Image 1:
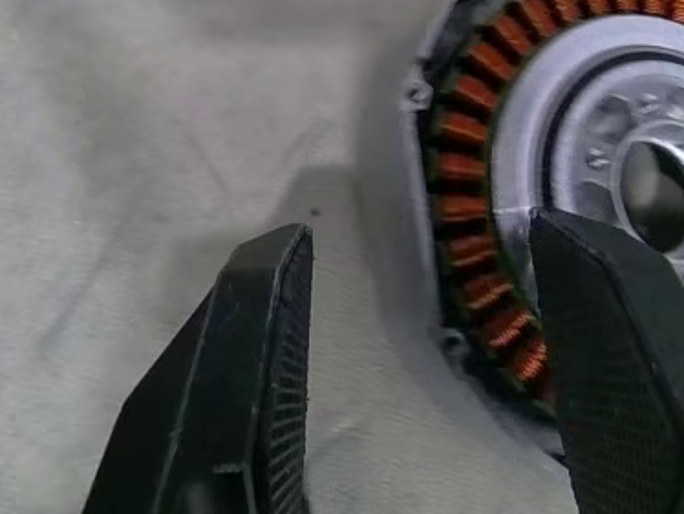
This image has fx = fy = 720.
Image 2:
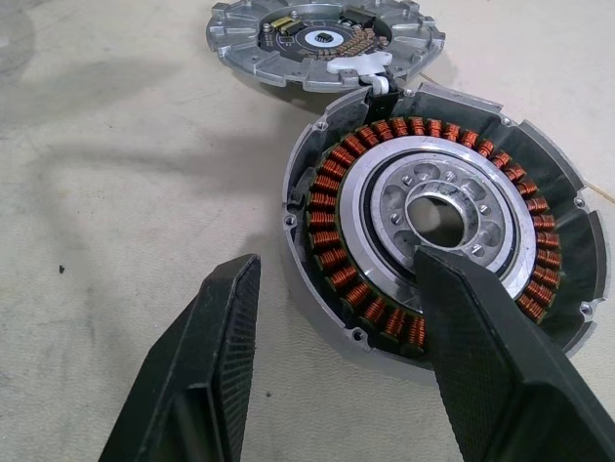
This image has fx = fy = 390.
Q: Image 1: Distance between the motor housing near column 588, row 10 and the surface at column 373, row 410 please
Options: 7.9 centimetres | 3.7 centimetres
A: 7.9 centimetres
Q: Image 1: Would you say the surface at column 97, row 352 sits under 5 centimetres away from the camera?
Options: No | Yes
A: No
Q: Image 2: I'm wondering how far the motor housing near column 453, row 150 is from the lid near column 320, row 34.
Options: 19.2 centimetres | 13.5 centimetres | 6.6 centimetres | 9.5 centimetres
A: 9.5 centimetres
